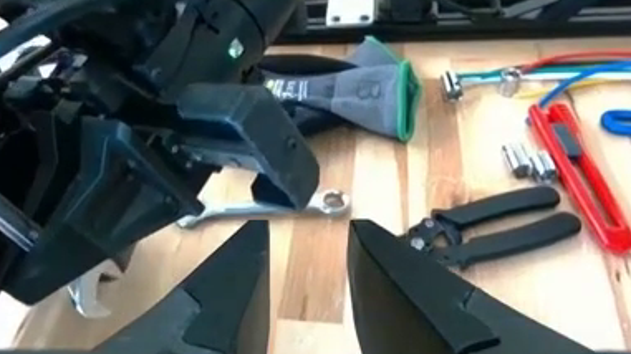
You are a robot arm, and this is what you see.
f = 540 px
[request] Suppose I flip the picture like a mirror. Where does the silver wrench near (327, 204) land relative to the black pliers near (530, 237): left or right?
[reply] right
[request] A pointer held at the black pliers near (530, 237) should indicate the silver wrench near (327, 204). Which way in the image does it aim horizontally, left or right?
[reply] left
